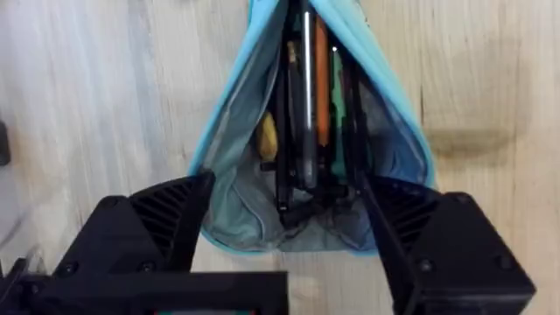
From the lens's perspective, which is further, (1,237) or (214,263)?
(1,237)

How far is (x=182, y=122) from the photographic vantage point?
295 millimetres

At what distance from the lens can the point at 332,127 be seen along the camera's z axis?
240mm

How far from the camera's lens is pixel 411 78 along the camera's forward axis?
253mm

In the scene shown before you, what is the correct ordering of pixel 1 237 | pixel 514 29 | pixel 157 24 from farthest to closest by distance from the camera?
pixel 1 237 > pixel 157 24 > pixel 514 29

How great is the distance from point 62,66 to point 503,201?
0.413 meters

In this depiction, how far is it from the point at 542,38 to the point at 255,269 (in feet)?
0.965

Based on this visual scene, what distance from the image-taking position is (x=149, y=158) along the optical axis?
30.6 centimetres

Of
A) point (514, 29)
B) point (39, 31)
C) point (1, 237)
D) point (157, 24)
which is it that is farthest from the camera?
point (1, 237)

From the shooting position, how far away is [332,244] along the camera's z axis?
0.250 metres

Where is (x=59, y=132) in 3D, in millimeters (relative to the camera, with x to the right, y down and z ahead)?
(-226, -20, 323)

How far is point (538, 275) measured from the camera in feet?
0.825

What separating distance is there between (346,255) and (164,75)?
0.229m

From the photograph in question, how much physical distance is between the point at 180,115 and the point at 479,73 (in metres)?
0.250

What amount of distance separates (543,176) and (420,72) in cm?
12.2

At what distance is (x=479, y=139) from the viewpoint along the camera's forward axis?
248 mm

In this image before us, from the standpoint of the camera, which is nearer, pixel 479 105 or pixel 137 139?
pixel 479 105

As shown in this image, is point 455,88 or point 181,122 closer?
point 455,88

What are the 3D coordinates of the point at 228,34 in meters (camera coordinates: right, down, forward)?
(-0.048, -0.103, 0.277)

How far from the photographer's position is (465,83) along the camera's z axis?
24.6 centimetres

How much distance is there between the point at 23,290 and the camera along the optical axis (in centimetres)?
34.1

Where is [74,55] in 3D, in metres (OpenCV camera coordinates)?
(-0.202, -0.094, 0.309)

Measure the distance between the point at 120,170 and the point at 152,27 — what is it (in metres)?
0.139
